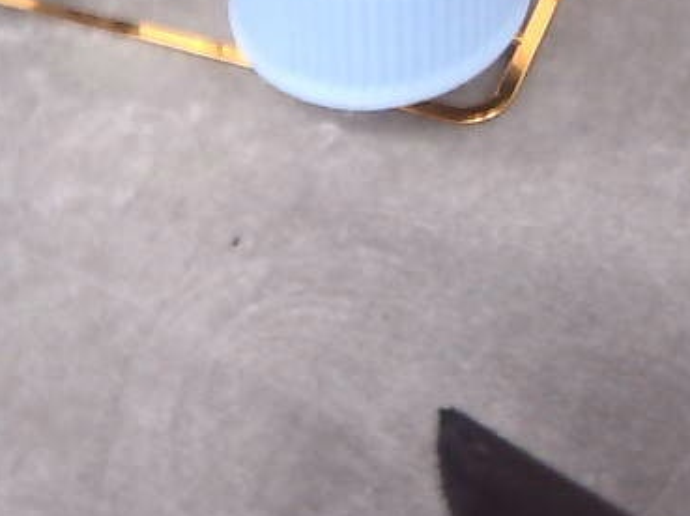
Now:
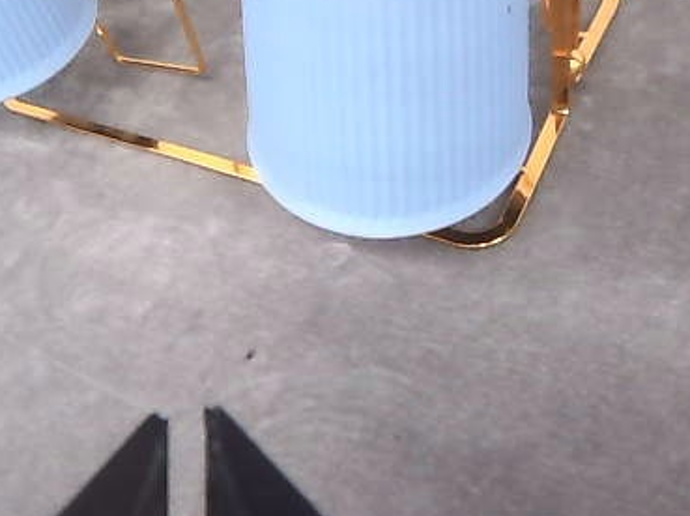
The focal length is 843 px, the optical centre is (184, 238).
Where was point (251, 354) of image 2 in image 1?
[237, 240]
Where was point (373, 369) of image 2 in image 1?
[362, 250]
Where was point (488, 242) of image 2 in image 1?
[483, 116]
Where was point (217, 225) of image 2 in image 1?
[200, 110]
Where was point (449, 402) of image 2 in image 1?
[441, 280]
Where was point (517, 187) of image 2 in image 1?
[513, 59]
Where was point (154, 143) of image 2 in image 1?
[132, 27]
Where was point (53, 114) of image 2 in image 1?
[25, 1]
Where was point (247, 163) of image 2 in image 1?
[231, 45]
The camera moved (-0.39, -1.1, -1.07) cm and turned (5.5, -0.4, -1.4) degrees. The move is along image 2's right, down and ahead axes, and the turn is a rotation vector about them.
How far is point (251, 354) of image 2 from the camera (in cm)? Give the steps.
In image 1: (237, 240)
Lens distortion: small
Without the rotation = (237, 240) rotated by (-5.5, 0.4, 1.4) degrees = (242, 323)
Parallax in y = 323 - 354 = -31 px
Pixels from centre = 323 - 238 = 85 px
Depth = (focal length · move down - pixels from centre · move ahead) / parallax = (843 · (-1.1) - 85 · (-1.07)) / (-31) = (-927.3 - (-90.95)) / (-31) = -836.35 / (-31) = 27.0 cm
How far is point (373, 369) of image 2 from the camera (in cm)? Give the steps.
In image 1: (362, 250)
Lens distortion: small
Without the rotation = (362, 250) rotated by (-5.5, 0.4, 1.4) degrees = (368, 336)
Parallax in y = 336 - 369 = -33 px
Pixels from centre = 336 - 238 = 98 px
Depth = (focal length · move down - pixels from centre · move ahead) / parallax = (843 · (-1.1) - 98 · (-1.07)) / (-33) = (-927.3 - (-104.86)) / (-33) = -822.44 / (-33) = 24.9 cm
